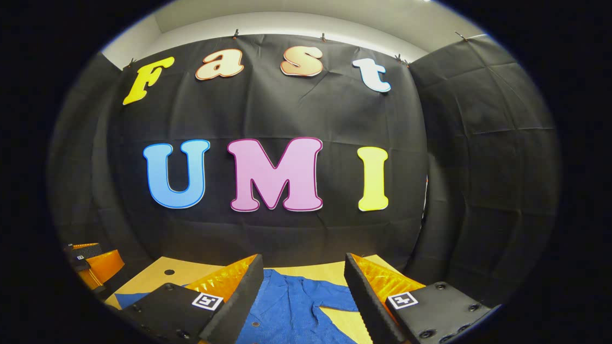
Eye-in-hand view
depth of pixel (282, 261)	65.5 cm.
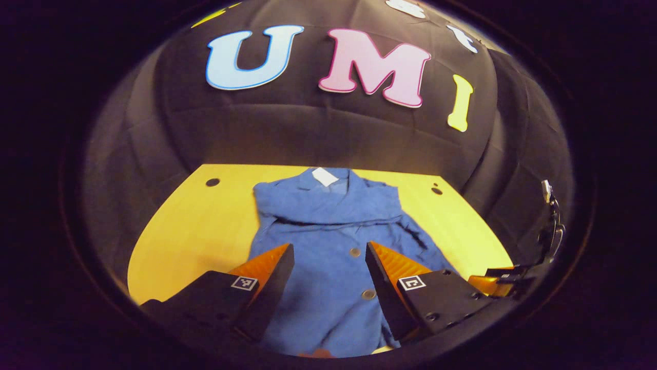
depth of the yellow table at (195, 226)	26.7 cm.
